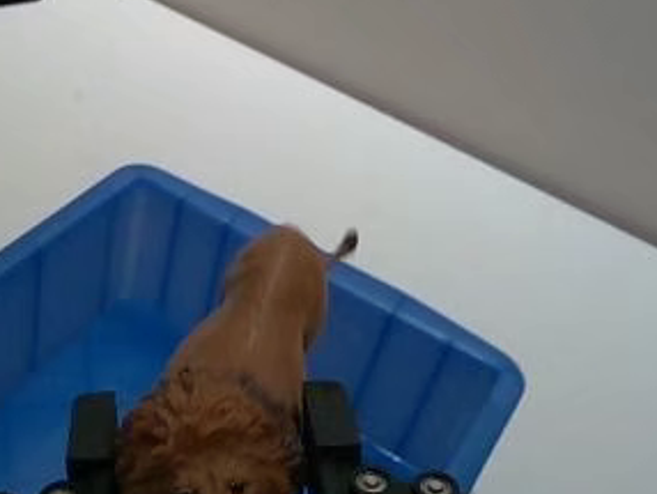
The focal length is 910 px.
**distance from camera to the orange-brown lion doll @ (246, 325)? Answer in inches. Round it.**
Depth: 7 inches.

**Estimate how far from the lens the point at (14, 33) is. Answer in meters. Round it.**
Estimated at 0.57 meters.

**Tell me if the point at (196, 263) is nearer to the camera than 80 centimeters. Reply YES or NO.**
YES

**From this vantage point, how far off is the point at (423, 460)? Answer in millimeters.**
It's roughly 370 millimeters from the lens.

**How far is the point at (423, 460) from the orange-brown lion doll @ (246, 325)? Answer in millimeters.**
approx 212 millimeters

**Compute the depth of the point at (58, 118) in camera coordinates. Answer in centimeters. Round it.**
Somewhere near 51 centimeters.

